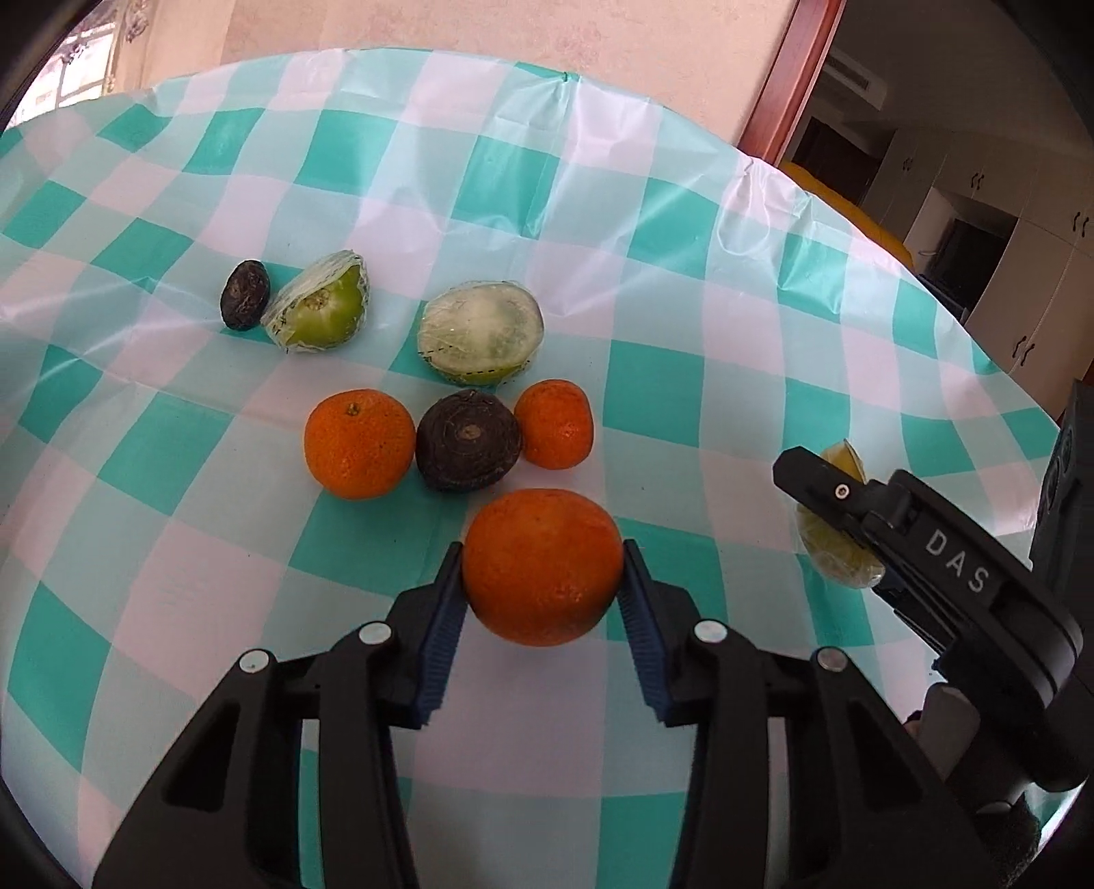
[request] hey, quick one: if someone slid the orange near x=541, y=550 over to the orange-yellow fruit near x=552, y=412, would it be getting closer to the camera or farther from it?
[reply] farther
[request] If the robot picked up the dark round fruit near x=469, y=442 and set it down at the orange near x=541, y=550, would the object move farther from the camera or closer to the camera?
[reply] closer
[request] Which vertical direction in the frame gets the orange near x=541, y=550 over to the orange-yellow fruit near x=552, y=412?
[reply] up
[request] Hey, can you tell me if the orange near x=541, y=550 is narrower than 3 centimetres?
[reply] No
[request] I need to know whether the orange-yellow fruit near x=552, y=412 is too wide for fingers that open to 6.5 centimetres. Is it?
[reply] No
